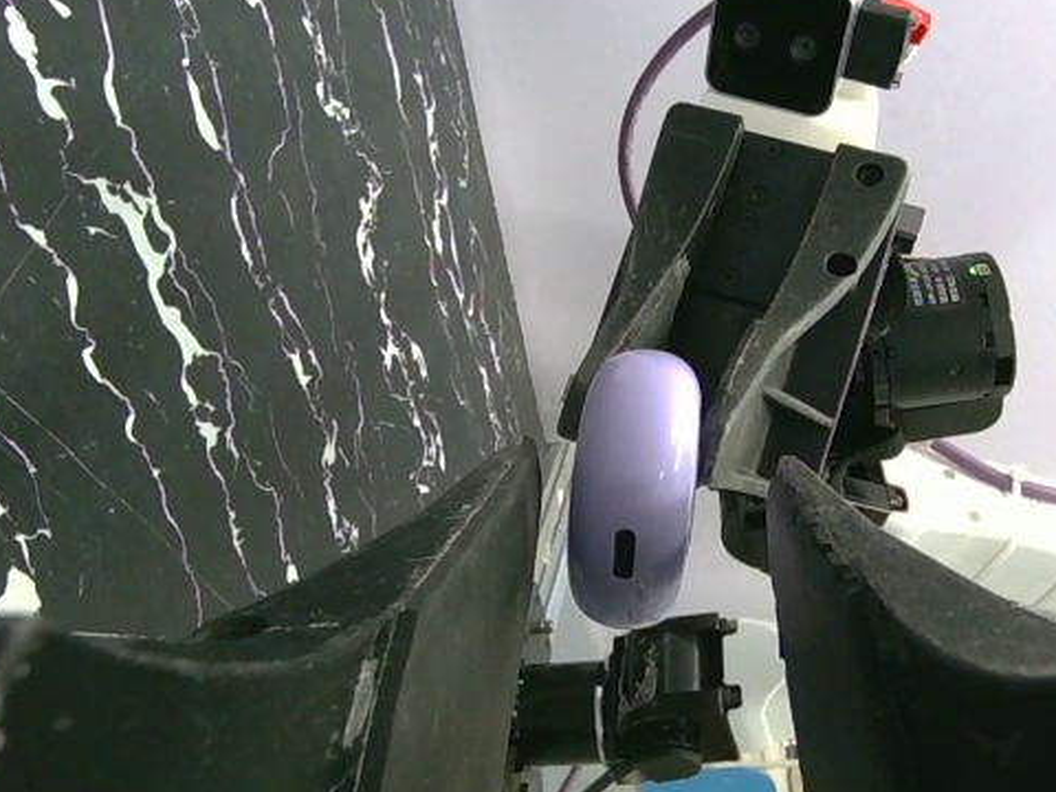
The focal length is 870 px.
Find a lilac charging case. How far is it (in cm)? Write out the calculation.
Position in the image: (639, 432)
Edge pixels: (619, 628), (648, 350)
Apparent size = √((648 − 619)² + (628 − 350)²) = 280 px
True size ≈ 4.9 cm
Distance = focal length × true size / apparent size = 870 × 4.9 / 280 = 15.2 cm
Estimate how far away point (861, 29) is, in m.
0.26
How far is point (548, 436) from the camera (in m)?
0.76
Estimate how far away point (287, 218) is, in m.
0.35
